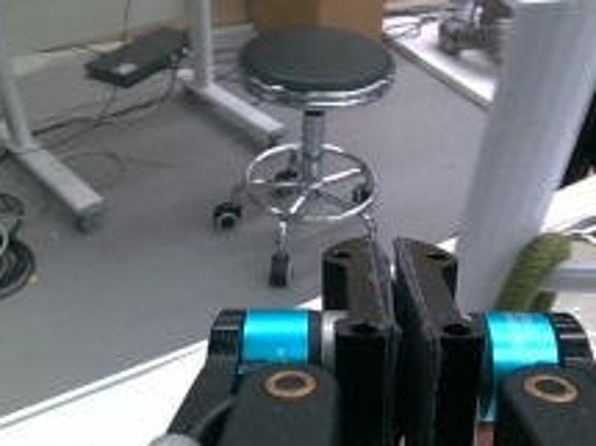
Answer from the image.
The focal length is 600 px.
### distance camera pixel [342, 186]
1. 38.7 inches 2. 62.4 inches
2

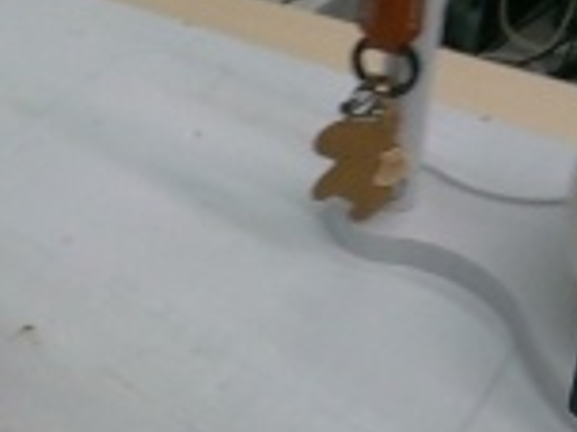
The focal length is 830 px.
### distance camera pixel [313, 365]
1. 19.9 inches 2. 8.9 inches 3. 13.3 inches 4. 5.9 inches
3

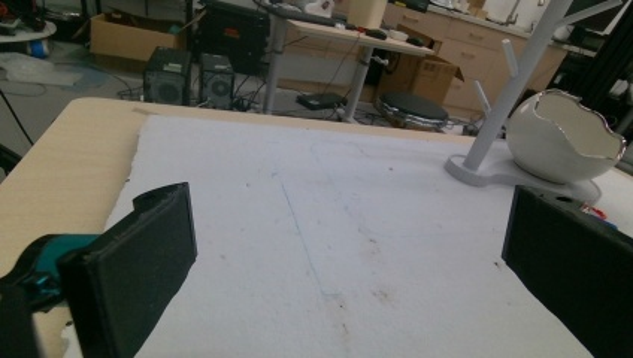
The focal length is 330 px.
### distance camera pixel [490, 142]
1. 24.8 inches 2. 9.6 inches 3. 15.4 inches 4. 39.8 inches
3

